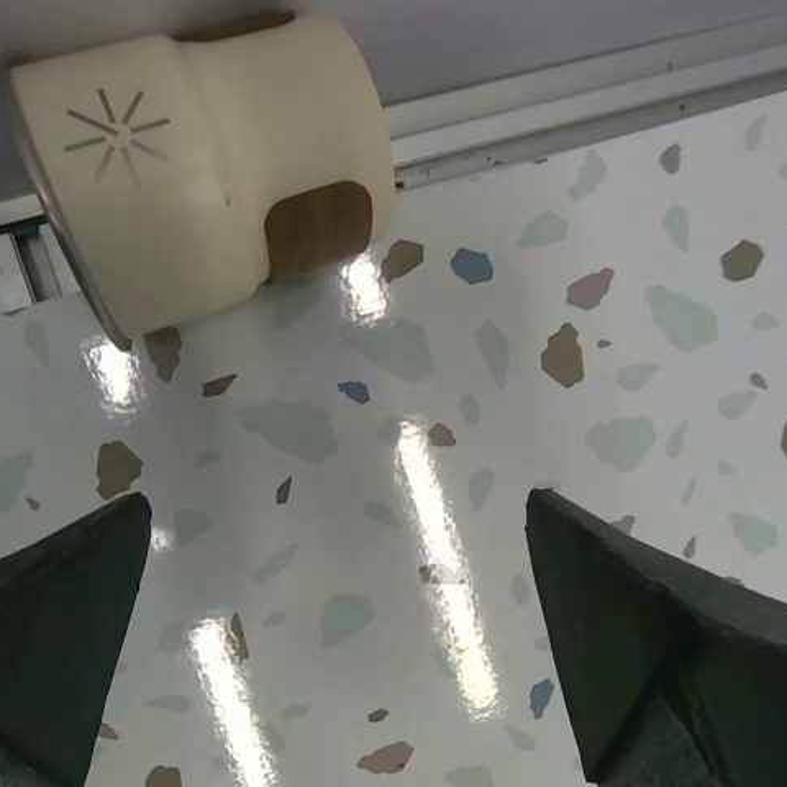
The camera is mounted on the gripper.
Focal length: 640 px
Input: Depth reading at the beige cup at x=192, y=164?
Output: 14.6cm or so.
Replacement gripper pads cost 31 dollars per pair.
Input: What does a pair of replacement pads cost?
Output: 31 dollars
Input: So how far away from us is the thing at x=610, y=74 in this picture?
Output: Approximately 24.3cm.
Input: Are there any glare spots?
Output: Yes, bright light reflections show on the glossy speckled surface.
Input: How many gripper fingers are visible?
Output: Two gripper fingers are visible.
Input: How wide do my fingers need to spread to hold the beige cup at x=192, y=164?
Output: Looks like 8.3cm.
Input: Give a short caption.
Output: Gripper above a speckled surface with a cream-coloured object
